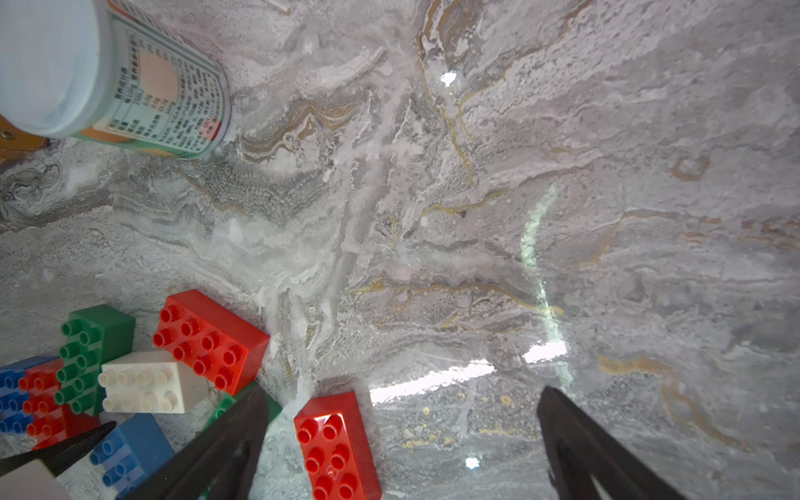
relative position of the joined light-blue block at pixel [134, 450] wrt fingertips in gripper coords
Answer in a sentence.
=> The move is 18.4 centimeters left, 11.7 centimeters down and 5.0 centimeters forward.
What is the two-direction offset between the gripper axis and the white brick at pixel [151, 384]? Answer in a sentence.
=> The sideways and vertical offset from the gripper's axis to the white brick at pixel [151, 384] is 16.2 centimeters left and 6.8 centimeters down.
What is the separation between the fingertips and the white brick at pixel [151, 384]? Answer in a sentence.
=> Distance is 18.6 centimeters.
